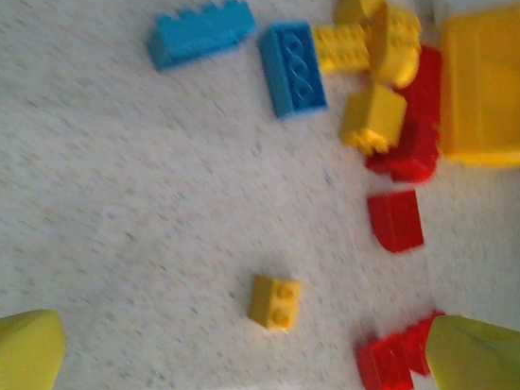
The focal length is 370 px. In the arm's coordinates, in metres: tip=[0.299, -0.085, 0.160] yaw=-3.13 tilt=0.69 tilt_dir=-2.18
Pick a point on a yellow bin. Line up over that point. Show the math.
Yellow bin: at (494, 85)
Going straight down, the gripper lands at: (141, 269)
Error right in the image ≈ 0.345 m
Error up in the image ≈ 0.171 m
Image right, in the arm's axes = (cos(yaw), sin(yaw)) = (cos(-3.13), sin(-3.13)) = (-1.000, -0.012)
Image up, in the arm's axes = (-sin(yaw), cos(yaw)) = (0.012, -1.000)
Move = error right * image right + error up * image up = 0.345 * (-1.000, -0.012) + 0.171 * (0.012, -1.000) = (-0.343, -0.175) m
Target = tip + move = (0.299, -0.085) + (-0.343, -0.175) = (-0.044, -0.260) m
Length of the move = sqrt((-0.343)^2 + (-0.175)^2) = 0.385 m
Lined up already (within 0.02 m)? 0.385 >= 0.02, so no
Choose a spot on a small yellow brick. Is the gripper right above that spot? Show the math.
Small yellow brick: at (274, 302)
Going straight down, the gripper lands at: (141, 269)
Error right in the image ≈ 0.079 m
Error up in the image ≈ -0.021 m
Image right, in the arm's axes = (cos(yaw), sin(yaw)) = (cos(-3.13), sin(-3.13)) = (-1.000, -0.012)
Image up, in the arm's axes = (-sin(yaw), cos(yaw)) = (0.012, -1.000)
Move = error right * image right + error up * image up = 0.079 * (-1.000, -0.012) + (-0.021) * (0.012, -1.000) = (-0.079, 0.020) m
Target = tip + move = (0.299, -0.085) + (-0.079, 0.020) = (0.220, -0.065) m
Length of the move = sqrt((-0.079)^2 + 0.020^2) = 0.081 m
Lined up (within 0.02 m)? 0.081 >= 0.02, so no
